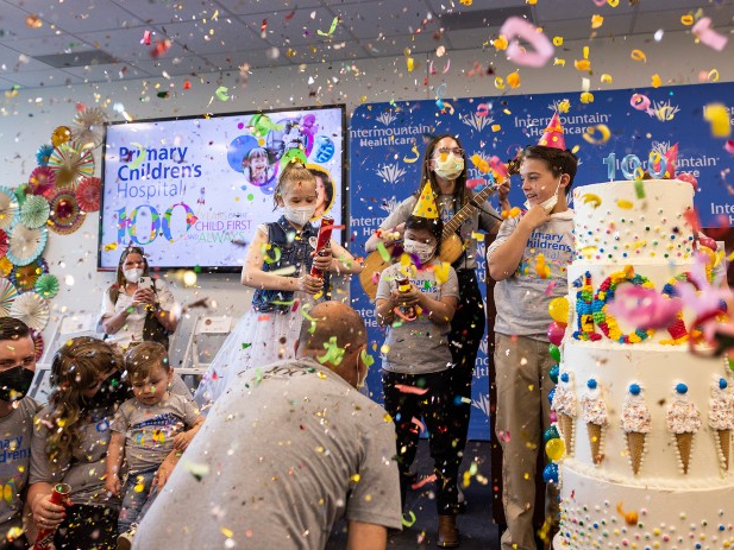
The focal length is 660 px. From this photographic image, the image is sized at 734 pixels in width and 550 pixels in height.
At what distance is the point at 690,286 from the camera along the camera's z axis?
1.85 metres

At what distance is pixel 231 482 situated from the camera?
134 centimetres

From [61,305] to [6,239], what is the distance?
862mm

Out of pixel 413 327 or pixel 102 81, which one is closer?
pixel 413 327

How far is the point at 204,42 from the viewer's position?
505 cm

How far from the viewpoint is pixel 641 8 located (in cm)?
449

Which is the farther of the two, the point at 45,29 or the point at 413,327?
the point at 45,29

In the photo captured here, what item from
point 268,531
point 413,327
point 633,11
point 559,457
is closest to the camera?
point 268,531

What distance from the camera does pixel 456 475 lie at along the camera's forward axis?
2999 mm

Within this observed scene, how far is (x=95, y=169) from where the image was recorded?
234 inches

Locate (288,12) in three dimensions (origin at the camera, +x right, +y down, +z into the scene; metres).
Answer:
(-0.54, -1.79, 4.51)

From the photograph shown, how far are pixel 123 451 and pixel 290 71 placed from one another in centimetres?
397

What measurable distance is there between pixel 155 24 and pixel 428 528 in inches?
152

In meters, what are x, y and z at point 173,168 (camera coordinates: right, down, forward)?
(-1.67, -0.92, 5.70)

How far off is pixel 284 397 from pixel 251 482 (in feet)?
0.66

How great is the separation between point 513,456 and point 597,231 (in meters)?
1.02

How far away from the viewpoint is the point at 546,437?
90.2 inches

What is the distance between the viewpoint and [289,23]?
470 centimetres

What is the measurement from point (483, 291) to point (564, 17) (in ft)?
7.08

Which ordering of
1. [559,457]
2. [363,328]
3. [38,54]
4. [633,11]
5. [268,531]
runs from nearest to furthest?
1. [268,531]
2. [363,328]
3. [559,457]
4. [633,11]
5. [38,54]

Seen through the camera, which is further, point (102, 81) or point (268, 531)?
point (102, 81)

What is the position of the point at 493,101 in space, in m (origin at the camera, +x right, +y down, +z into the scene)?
(0.98, -1.35, 5.15)

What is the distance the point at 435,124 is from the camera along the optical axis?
5168mm
